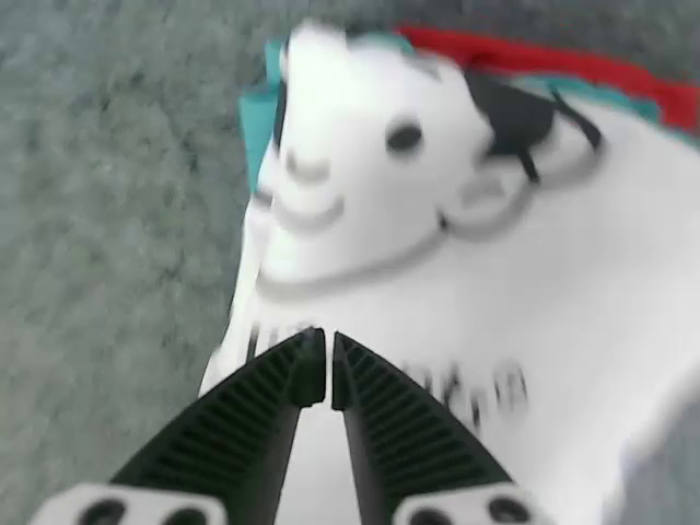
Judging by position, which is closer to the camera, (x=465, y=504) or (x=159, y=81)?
(x=465, y=504)

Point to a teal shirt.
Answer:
[256, 119]

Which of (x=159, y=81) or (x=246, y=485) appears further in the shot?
(x=159, y=81)

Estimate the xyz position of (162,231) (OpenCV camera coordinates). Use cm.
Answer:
(-7.6, -1.1, 20.5)

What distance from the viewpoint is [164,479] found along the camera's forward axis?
7.9 cm

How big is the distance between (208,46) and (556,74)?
136 millimetres

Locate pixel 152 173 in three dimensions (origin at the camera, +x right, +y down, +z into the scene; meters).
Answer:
(-0.077, -0.034, 0.199)

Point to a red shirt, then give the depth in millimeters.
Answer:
[525, 54], 196 millimeters

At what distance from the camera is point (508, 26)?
7.71 inches

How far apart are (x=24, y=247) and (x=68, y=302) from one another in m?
0.03

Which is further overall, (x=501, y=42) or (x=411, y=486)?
(x=501, y=42)

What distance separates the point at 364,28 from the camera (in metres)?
0.19

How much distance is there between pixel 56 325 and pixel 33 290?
0.02 metres

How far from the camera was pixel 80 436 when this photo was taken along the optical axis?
0.23 m

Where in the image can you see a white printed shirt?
(459, 295)

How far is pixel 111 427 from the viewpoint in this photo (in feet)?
0.74

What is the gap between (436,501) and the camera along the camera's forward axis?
7.3 cm

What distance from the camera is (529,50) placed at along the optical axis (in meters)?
0.20

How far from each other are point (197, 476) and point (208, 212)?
0.14m

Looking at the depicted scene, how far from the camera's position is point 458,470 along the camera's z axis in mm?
84
